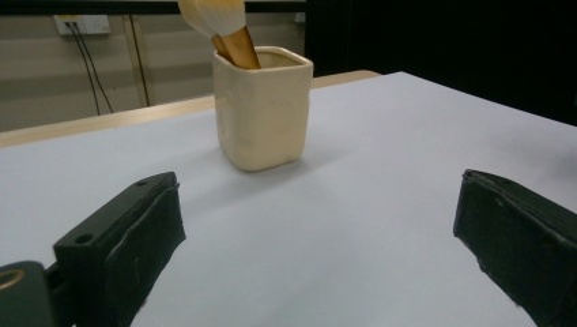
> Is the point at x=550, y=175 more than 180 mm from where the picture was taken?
Yes
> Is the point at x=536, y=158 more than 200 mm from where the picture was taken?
Yes
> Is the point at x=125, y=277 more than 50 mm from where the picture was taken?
Yes
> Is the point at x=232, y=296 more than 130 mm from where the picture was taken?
Yes
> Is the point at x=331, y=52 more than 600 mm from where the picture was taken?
Yes
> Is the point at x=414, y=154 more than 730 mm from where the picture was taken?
No
